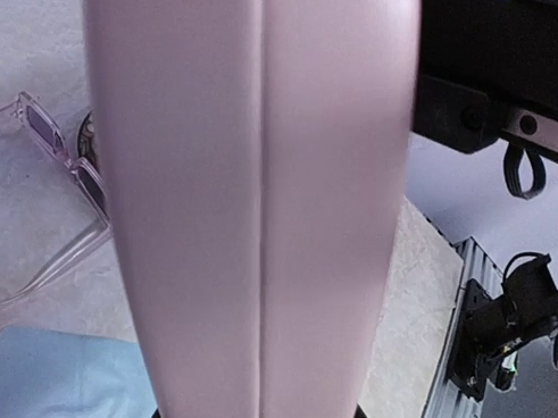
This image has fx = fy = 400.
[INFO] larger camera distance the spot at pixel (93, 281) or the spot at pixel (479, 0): The spot at pixel (93, 281).
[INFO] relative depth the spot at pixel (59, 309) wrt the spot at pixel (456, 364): -0.183 m.
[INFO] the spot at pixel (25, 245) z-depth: 0.251 m.
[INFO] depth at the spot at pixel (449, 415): 0.382 m.
